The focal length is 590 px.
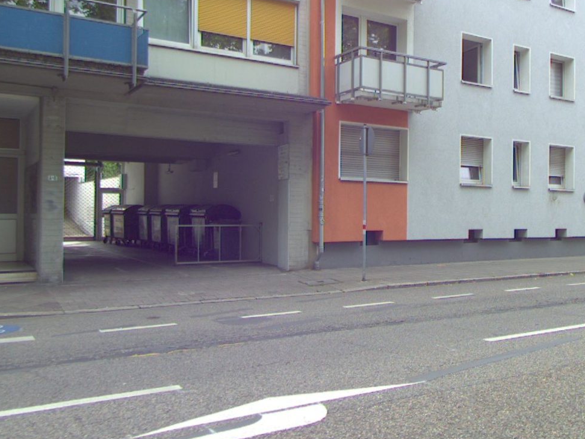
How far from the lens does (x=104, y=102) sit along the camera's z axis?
12131 millimetres

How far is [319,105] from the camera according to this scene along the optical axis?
13.8 m

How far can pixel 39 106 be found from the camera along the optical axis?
36.3 feet

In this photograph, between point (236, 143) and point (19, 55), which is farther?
point (236, 143)

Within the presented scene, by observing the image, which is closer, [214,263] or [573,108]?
[214,263]

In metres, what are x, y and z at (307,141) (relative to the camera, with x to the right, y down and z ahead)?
(0.35, -1.78, 13.95)

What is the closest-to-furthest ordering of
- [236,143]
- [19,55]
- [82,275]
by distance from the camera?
1. [19,55]
2. [82,275]
3. [236,143]

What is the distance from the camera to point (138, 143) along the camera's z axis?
1719cm

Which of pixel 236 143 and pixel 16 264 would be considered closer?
pixel 16 264

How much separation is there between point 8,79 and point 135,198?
12667 millimetres

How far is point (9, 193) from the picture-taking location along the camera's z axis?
43.1ft

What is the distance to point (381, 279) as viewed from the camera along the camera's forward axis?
476 inches

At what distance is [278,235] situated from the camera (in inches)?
551

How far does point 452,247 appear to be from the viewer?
1641 cm

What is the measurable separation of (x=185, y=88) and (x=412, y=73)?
5520mm

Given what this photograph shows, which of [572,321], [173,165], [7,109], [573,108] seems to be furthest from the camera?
[173,165]

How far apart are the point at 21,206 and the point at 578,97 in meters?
16.5

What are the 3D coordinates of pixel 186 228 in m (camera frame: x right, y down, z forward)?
(-3.04, 0.25, 17.25)

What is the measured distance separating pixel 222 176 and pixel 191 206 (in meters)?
1.44

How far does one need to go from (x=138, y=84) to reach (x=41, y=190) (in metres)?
2.61

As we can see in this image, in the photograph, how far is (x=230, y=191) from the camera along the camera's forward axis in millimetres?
16809

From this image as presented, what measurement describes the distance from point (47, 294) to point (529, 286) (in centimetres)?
869

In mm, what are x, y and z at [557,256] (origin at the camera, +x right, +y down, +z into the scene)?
(7667, 1024, 16963)
